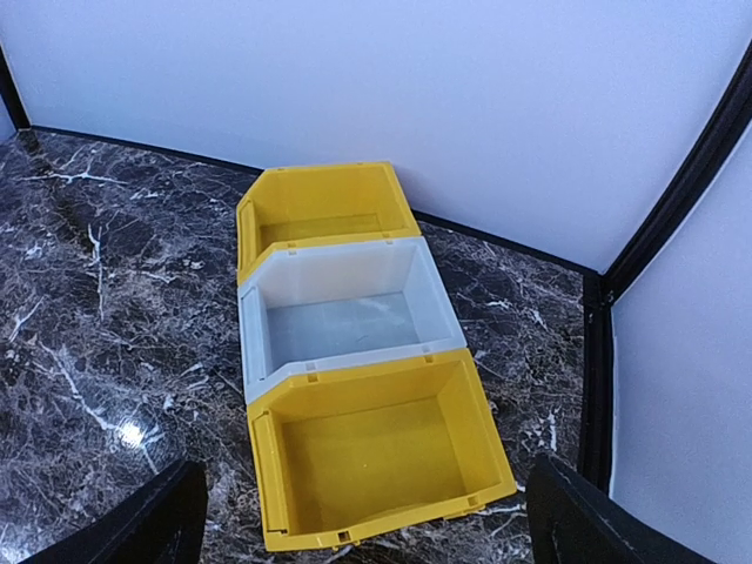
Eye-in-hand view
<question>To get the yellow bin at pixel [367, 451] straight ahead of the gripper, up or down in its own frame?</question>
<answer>down</answer>
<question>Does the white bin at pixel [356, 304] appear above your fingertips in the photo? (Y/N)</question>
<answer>Y</answer>
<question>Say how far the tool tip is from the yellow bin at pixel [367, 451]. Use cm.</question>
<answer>25</answer>
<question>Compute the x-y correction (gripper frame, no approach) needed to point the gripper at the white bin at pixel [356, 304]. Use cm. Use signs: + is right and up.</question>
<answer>[-1, -11]</answer>
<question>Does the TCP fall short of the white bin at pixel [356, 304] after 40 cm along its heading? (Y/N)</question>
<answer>N</answer>
